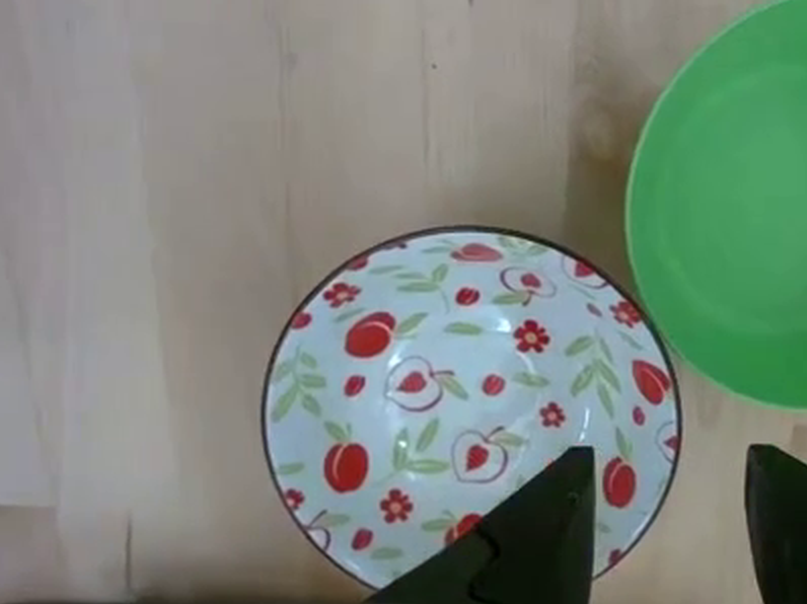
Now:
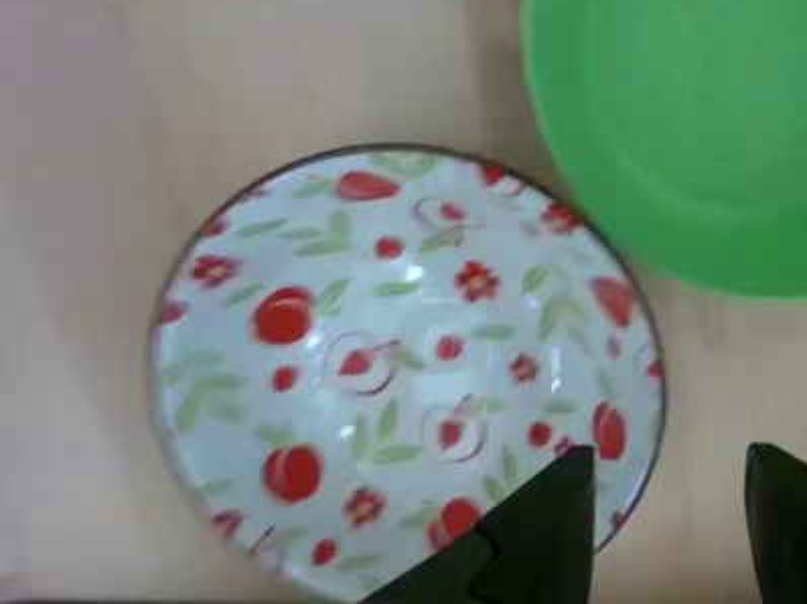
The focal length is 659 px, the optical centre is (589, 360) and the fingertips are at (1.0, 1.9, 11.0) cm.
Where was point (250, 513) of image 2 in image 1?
[309, 496]
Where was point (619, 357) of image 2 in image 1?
[641, 426]
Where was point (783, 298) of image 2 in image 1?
[776, 406]
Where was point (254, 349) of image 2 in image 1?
[339, 358]
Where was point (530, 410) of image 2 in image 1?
[549, 451]
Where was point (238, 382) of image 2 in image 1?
[322, 383]
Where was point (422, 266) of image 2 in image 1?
[489, 315]
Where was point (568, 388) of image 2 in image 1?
[588, 440]
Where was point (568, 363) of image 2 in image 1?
[593, 420]
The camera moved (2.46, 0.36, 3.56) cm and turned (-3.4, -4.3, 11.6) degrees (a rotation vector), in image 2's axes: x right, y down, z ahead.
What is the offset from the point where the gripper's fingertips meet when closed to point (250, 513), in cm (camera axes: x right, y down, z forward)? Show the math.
Match in image 1: (309, 496)
Lens distortion: small
With the camera's turn undone = (309, 496) rotated by (3.4, 4.3, -11.6) degrees = (396, 499)
Shift in x = 396 − 250 = 146 px
Pixels from centre = 396 − 589 = -193 px
Depth = (focal length × move right − pixels from centre × move ahead) ÷ shift = (659 × 2.46 − (-193) × 3.56) ÷ 146 = (1621.14 − (-687.08)) ÷ 146 = 2308.22 ÷ 146 = 15.8 cm
Right of the camera = (x − centre x) × depth ÷ focal length = (250 − 589) × 15.8 ÷ 659 = -8.1 cm
Down from the camera = (y − centre y) × depth ÷ focal length = (513 − 360) × 15.8 ÷ 659 = 3.7 cm
From the fingertips = (right, down, depth) − fingertips = (-8.1, 3.7, 15.8) − (1.0, 1.9, 11.0) = (-9.1, 1.8, 4.8) cm
Would closing now pinch that exact spot? no
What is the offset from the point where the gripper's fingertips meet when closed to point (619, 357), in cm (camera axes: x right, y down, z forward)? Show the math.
Match in image 1: (641, 426)
Lens distortion: small
With the camera's turn undone = (641, 426) rotated by (3.4, 4.3, -11.6) degrees = (699, 371)
Shift in x = 699 − 619 = 80 px
Pixels from centre = 699 − 589 = 110 px
Depth = (focal length × move right − pixels from centre × move ahead) ÷ shift = (659 × 2.46 − 110 × 3.56) ÷ 80 = (1621.14 − 391.6) ÷ 80 = 1229.54 ÷ 80 = 15.4 cm
Right of the camera = (x − centre x) × depth ÷ focal length = (619 − 589) × 15.4 ÷ 659 = 0.7 cm
Down from the camera = (y − centre y) × depth ÷ focal length = (357 − 360) × 15.4 ÷ 659 = -0.1 cm
From the fingertips = (right, down, depth) − fingertips = (0.7, -0.1, 15.4) − (1.0, 1.9, 11.0) = (-0.3, -2.0, 4.4) cm
Would closing now pinch that exact spot? no
